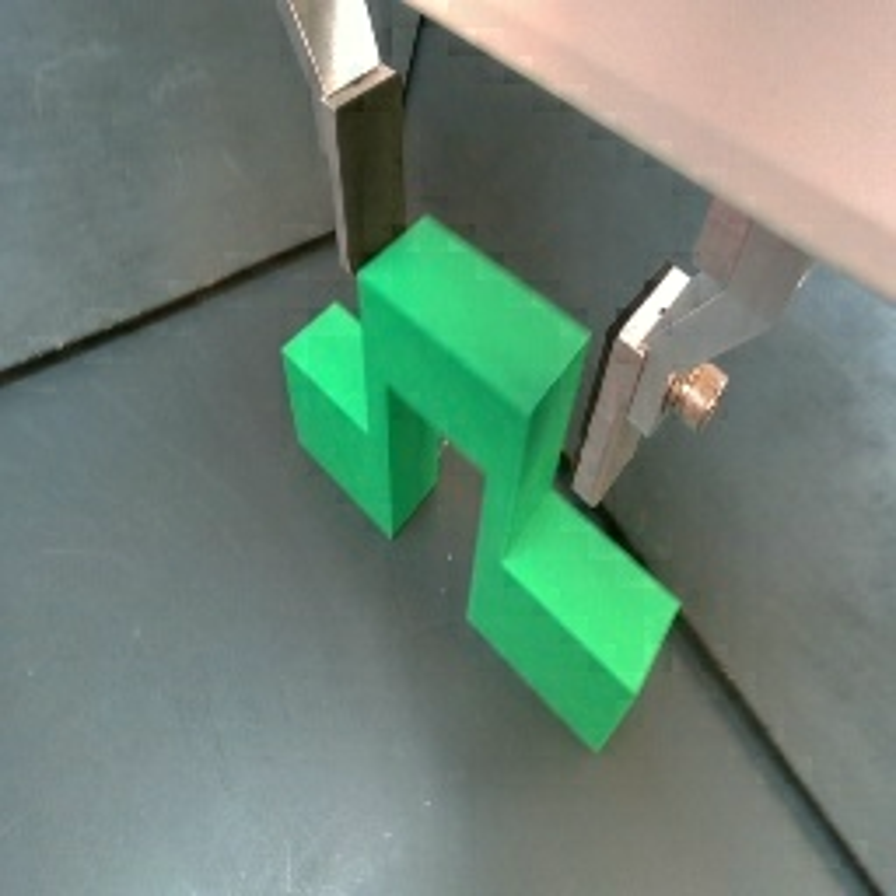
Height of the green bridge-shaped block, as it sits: 10.0 cm
